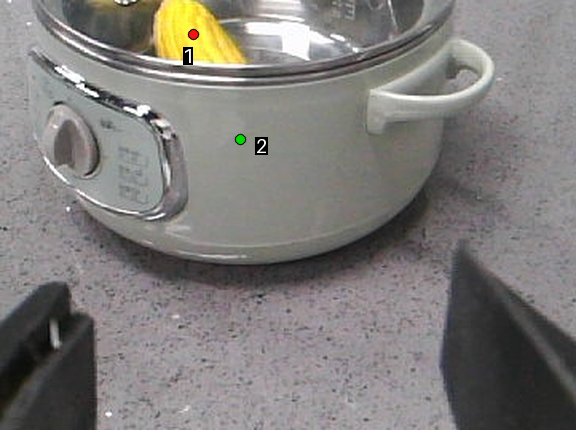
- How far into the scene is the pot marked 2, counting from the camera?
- 36.7 cm
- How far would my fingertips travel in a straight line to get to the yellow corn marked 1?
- 36.7 cm
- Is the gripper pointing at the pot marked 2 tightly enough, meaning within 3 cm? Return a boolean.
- false
